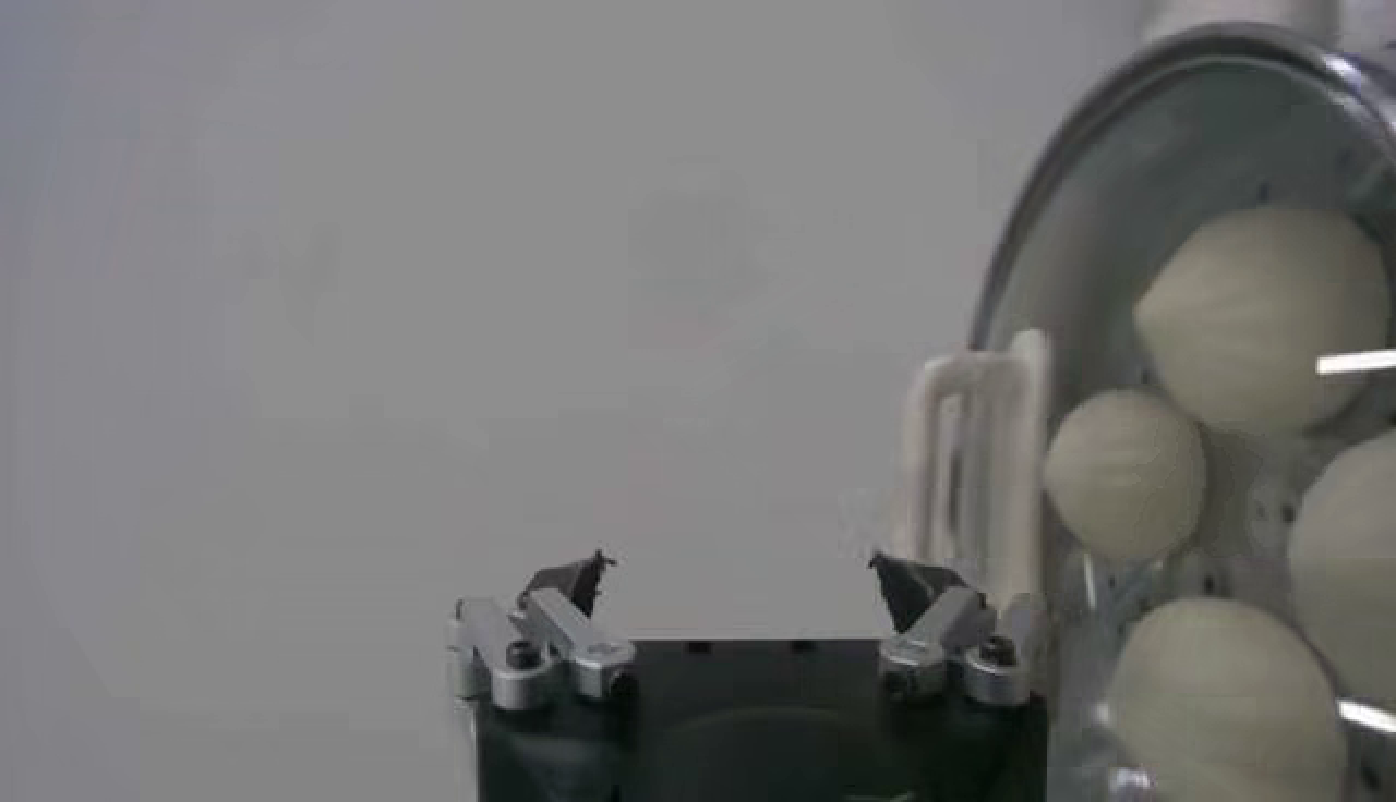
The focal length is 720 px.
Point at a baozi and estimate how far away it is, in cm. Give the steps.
Location: (1126, 463)
Edges: (1124, 391), (1124, 559)
Apparent span = 559 - 391 = 168 px
Real span ≈ 7.3 cm
Distance = focal length · real span / apparent span = 720 · 7.3 / 168 = 31.3 cm
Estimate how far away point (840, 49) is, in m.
0.616
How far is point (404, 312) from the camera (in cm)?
59.0
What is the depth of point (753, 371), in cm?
60.5
